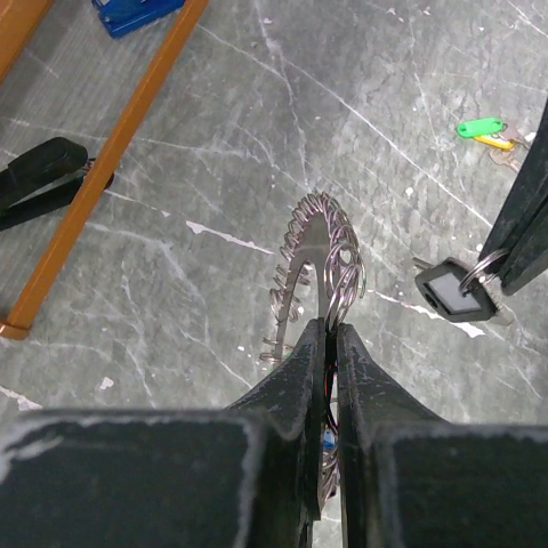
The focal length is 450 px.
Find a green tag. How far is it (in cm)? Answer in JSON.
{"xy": [484, 126], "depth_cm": 48.6}
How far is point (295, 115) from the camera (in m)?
0.496
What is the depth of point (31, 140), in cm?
49.0
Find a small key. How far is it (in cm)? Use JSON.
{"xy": [457, 303], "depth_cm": 13.4}
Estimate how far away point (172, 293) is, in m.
0.455
